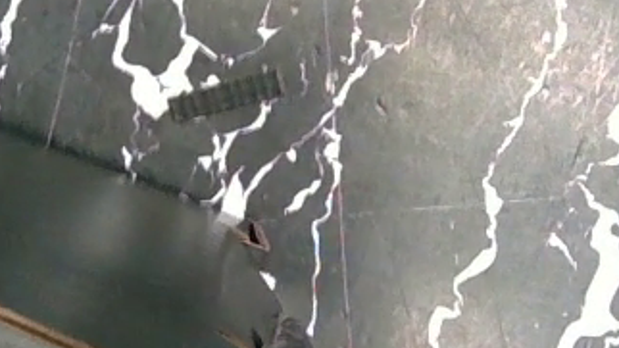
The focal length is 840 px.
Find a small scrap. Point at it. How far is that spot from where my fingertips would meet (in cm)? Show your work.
Where the fingertips would meet: pixel (255, 338), depth ≈ 14.9 cm
Small scrap: pixel (254, 87), depth ≈ 21.3 cm
Forward = object depth - fingertip depth = 21.3 - 14.9 = 6.4 cm
Right of the fingertips ≈ -0.4 cm
Down from the fingertips ≈ -5.6 cm
Straight-line distance = √(forward² + right² + down²) = √(6.4² + (-0.4)² + (-5.6)²) = 8.5 cm
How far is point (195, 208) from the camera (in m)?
0.219
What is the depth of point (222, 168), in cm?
21.9
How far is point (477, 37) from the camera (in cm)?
20.9
